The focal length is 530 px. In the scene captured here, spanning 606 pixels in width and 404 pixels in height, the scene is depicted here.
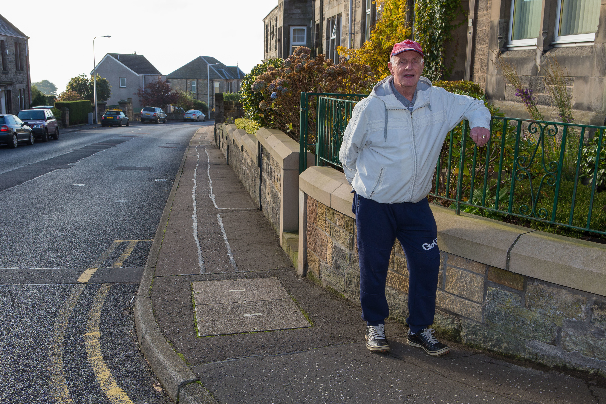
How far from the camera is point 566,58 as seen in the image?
7.31 metres

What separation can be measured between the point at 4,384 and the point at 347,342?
7.92 feet

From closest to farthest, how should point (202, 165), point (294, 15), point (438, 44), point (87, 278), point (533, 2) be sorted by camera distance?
1. point (87, 278)
2. point (533, 2)
3. point (438, 44)
4. point (202, 165)
5. point (294, 15)

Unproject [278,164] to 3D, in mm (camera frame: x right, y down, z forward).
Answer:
(-338, -510, 7281)

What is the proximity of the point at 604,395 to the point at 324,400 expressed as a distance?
1647mm

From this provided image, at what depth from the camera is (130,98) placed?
2667 inches

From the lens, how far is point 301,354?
3.80 m

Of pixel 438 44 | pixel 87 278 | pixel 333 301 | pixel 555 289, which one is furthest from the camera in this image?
pixel 438 44

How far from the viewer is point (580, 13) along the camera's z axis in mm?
7410

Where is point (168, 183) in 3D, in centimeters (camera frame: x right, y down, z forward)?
(-348, -47, 1373)

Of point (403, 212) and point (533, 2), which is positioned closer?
point (403, 212)

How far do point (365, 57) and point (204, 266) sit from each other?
345 inches

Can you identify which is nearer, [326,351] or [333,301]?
[326,351]

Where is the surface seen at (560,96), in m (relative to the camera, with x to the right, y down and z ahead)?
(2.69, -1.10, 5.53)

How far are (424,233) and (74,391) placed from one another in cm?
259

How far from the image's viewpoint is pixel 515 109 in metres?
8.41

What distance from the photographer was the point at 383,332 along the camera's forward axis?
3.84 m

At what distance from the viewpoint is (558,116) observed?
7.14m

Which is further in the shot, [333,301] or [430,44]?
[430,44]

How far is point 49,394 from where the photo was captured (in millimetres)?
3523

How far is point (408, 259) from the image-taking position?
3.73 meters

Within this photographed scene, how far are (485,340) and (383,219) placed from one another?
113 cm

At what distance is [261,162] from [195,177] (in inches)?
206
